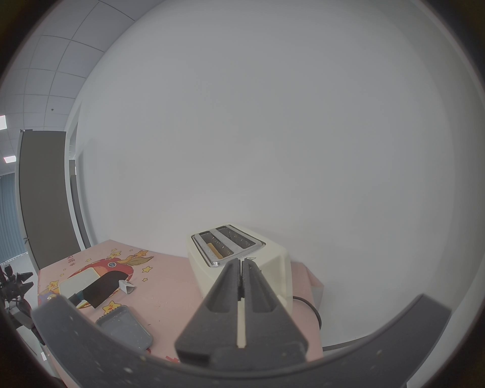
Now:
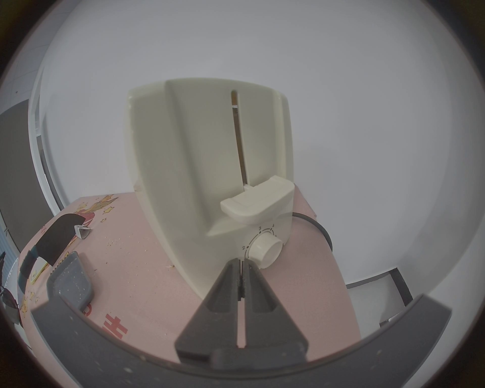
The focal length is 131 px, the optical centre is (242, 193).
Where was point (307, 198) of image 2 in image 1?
[314, 273]
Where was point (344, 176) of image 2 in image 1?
[345, 254]
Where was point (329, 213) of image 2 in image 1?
[334, 282]
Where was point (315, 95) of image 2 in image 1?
[319, 197]
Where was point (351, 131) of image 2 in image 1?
[350, 219]
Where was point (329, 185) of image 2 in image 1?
[332, 263]
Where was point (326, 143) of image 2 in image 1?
[328, 233]
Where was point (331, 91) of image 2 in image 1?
[332, 191]
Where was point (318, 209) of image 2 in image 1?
[324, 280]
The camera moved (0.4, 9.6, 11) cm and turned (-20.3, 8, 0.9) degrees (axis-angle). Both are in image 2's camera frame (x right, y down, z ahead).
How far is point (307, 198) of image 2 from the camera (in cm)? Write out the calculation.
Match in image 1: (314, 273)
Lens distortion: too large to triangulate
Depth: about 32.2 cm
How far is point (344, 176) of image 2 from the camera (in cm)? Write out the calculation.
Match in image 1: (345, 254)
Lens distortion: too large to triangulate
Depth: about 28.1 cm
